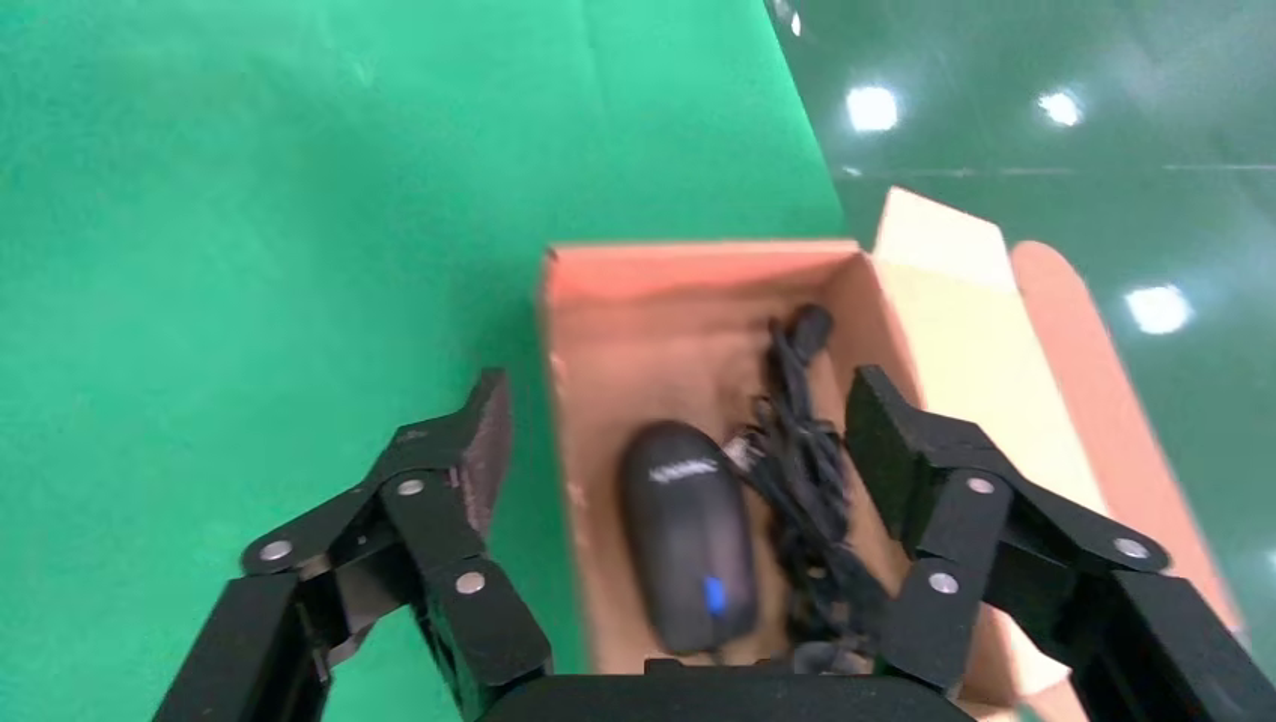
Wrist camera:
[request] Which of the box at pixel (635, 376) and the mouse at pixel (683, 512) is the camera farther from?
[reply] box
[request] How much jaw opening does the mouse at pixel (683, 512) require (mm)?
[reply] 55
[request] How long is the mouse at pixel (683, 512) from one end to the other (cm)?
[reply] 10.3
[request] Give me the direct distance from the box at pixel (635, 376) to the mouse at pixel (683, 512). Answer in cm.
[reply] 7.9
